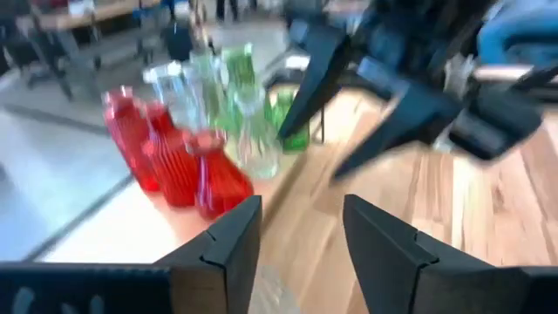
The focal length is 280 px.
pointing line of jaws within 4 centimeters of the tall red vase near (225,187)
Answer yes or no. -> no
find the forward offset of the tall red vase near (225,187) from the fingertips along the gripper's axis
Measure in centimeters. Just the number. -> 17.0
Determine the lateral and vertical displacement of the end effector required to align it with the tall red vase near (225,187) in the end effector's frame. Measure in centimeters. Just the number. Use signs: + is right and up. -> [-6.9, -7.3]
